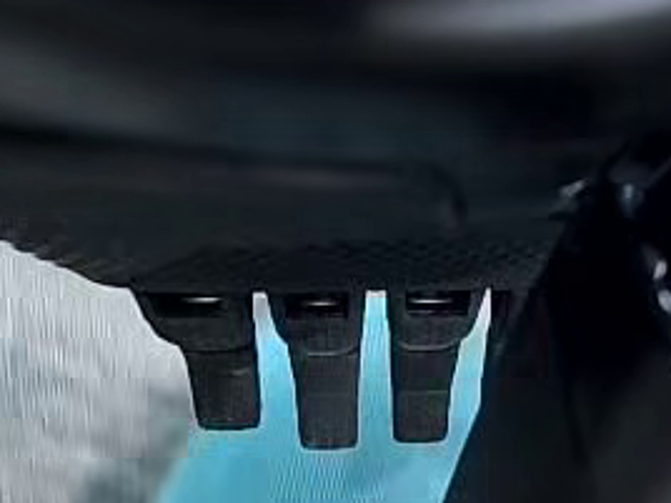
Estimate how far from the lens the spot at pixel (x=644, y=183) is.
6.3 cm
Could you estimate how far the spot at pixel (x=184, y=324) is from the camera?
13.7 cm
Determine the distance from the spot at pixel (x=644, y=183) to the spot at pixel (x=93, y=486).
40.8 cm
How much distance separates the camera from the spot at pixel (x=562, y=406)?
6.1 cm
